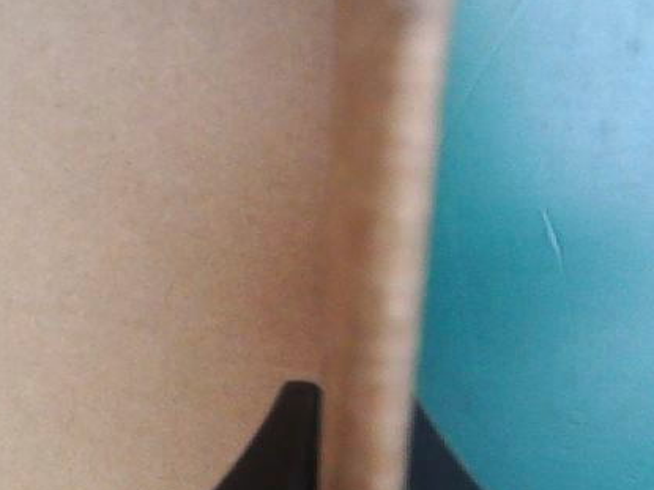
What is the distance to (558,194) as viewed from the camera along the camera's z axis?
146 mm

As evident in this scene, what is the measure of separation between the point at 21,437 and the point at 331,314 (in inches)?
2.95

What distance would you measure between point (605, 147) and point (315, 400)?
0.239 ft

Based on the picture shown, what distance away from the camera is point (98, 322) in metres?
0.163

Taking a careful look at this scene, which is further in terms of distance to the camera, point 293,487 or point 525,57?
point 525,57

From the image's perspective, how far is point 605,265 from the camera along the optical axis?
14.8 cm

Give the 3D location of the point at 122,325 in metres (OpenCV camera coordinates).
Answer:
(-0.043, 0.017, 0.163)

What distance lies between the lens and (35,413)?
0.171 meters

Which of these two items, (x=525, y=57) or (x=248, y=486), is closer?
(x=248, y=486)

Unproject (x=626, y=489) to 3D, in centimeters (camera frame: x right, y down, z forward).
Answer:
(6.1, 5.0, 16.0)

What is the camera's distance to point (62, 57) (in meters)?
0.150

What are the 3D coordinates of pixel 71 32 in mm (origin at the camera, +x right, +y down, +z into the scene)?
(-48, -40, 148)

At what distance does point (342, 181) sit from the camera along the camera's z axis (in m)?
0.150

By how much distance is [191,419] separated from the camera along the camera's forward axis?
0.166 metres

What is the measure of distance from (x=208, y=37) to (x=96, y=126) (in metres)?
0.029

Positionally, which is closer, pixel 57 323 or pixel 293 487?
pixel 293 487

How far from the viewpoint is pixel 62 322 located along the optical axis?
0.540ft

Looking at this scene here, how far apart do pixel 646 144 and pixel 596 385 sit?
4.9 cm

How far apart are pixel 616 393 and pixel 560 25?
72mm

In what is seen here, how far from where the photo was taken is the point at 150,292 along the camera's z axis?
0.525 ft

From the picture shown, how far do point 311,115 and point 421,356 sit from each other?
0.053 m
